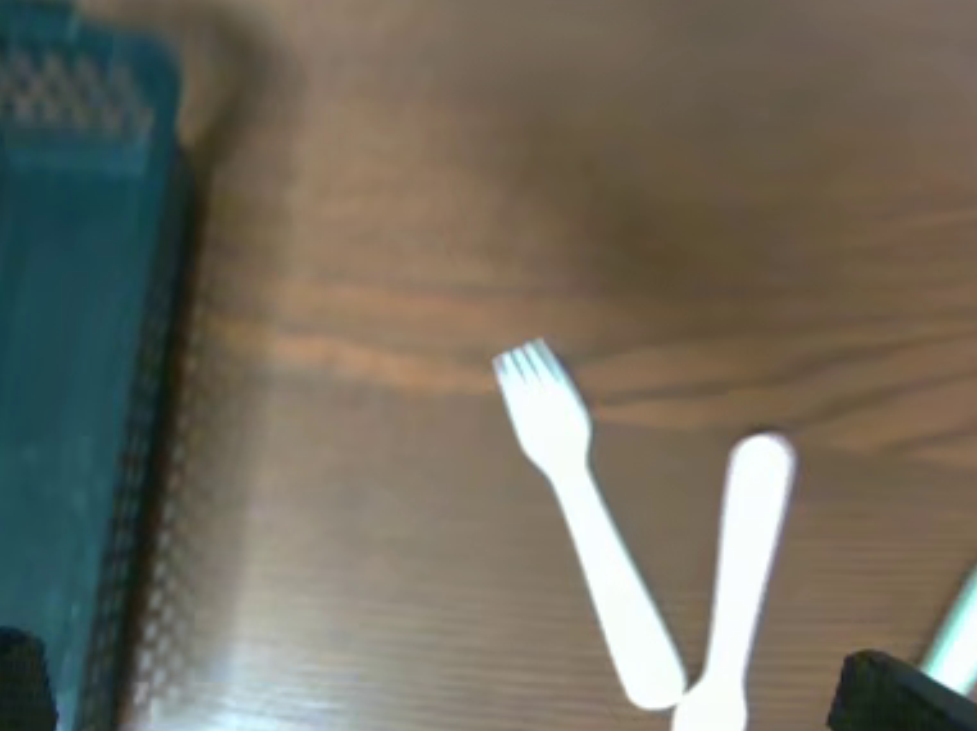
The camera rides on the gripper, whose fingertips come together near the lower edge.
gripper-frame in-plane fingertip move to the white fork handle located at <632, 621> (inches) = 3.2 to the right, then 6.2 down
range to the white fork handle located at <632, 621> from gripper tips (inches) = 10.8
